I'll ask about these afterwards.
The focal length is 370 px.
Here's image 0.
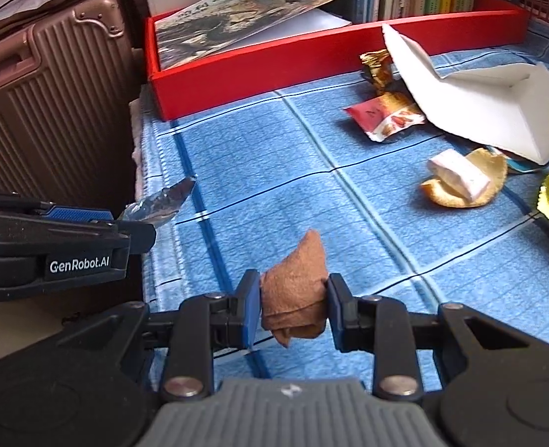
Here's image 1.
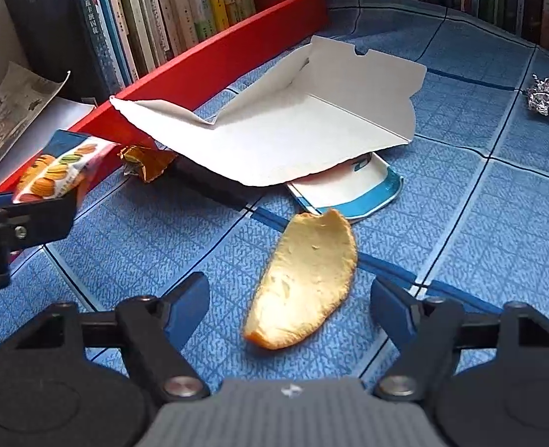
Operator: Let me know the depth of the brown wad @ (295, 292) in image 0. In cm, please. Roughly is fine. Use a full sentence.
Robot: The distance from the camera to the brown wad @ (295, 292) in image 0 is 14 cm.
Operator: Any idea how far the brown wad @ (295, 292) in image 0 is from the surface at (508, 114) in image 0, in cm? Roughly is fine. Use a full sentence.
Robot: The Euclidean distance from the brown wad @ (295, 292) in image 0 to the surface at (508, 114) in image 0 measures 29 cm.
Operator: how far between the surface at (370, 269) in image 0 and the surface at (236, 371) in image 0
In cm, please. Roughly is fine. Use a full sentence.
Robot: As the crow flies, the surface at (370, 269) in image 0 to the surface at (236, 371) in image 0 is 10 cm.
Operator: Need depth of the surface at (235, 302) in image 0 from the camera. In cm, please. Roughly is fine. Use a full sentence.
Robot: The camera's distance to the surface at (235, 302) in image 0 comes out to 11 cm.
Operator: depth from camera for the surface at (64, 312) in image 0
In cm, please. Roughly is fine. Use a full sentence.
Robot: The range from the camera to the surface at (64, 312) in image 0 is 88 cm.
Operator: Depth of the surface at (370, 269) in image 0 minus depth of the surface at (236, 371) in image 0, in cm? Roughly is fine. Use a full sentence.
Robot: Subtracting the depth of the surface at (236, 371) in image 0 from that of the surface at (370, 269) in image 0 gives 3 cm.
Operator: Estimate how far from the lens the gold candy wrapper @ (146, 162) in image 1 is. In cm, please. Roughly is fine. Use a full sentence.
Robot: The gold candy wrapper @ (146, 162) in image 1 sits 24 cm from the camera.
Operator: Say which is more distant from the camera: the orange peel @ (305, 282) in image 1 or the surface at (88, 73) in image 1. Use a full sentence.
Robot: Comparing the surface at (88, 73) in image 1 and the orange peel @ (305, 282) in image 1, the more distant object is the surface at (88, 73) in image 1.
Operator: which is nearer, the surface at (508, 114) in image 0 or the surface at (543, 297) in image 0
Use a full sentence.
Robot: Between the surface at (508, 114) in image 0 and the surface at (543, 297) in image 0, the one more in the foreground is the surface at (543, 297) in image 0.
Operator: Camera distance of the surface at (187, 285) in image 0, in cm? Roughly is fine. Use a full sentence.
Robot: Along the camera's viewing axis, the surface at (187, 285) in image 0 is 22 cm out.
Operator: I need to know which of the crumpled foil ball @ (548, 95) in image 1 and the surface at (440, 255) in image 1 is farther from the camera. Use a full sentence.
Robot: Seen from the camera, of the crumpled foil ball @ (548, 95) in image 1 and the surface at (440, 255) in image 1 the further one is the crumpled foil ball @ (548, 95) in image 1.
